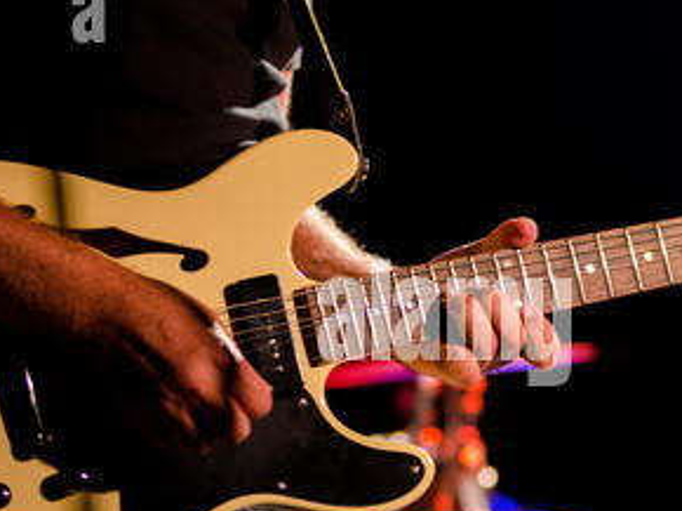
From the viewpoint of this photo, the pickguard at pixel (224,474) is 77.9cm away.
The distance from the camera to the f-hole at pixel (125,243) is 78.7cm.
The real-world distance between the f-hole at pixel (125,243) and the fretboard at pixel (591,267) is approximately 36.8cm.
